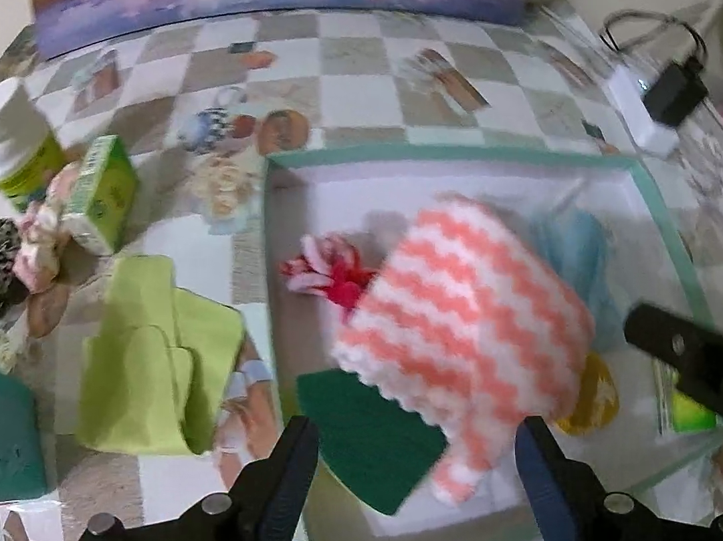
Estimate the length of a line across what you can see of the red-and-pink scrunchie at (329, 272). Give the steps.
True span ≈ 3.5 cm
Edges: (312, 294), (347, 238)
Apparent span = √((347 - 312)² + (294 - 238)²) = 66 px
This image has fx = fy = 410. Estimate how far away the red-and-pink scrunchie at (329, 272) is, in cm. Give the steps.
Distance = focal length · true span / apparent span = 410 · 3.5 / 66 = 21.7 cm
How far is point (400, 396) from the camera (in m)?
0.18
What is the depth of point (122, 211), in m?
0.21
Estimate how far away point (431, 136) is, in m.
0.29
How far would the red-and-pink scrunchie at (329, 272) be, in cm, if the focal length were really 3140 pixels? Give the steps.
Distance = focal length · true span / apparent span = 3140 · 3.5 / 66 = 166.5 cm
